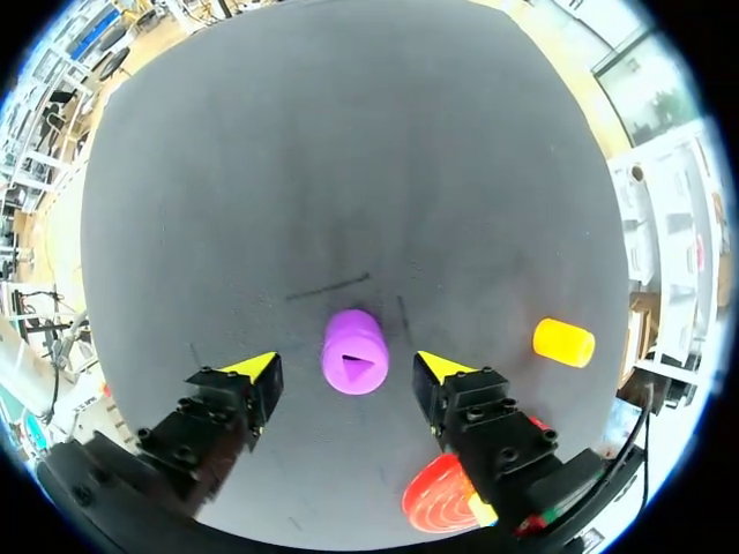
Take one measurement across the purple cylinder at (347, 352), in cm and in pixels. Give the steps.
Actual span ~ 2.9 cm
Opposite edges: (321, 352), (388, 352)
Span in pixels = 388 - 321 = 67 px
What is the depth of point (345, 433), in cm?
15.3
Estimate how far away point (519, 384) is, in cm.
15.6
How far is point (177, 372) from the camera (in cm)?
15.1
